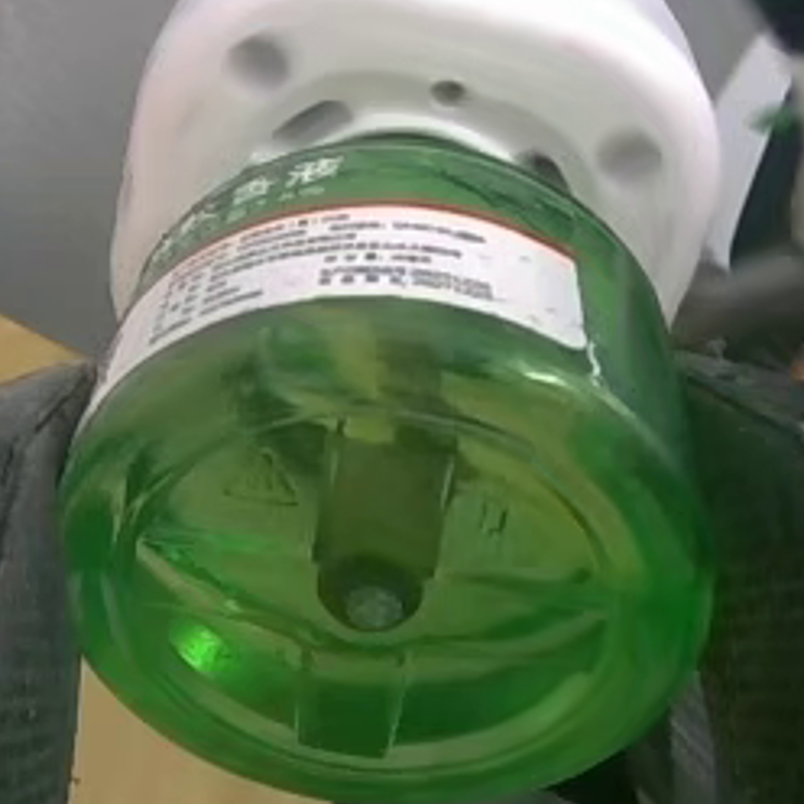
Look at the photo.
how wide the green liquid bottle located at (384,533) is? Measure in m. Just the number.
=> 0.042
How far off is the green liquid bottle located at (384,533) from whoever took this picture? Measure in m. Just the number.
=> 0.086
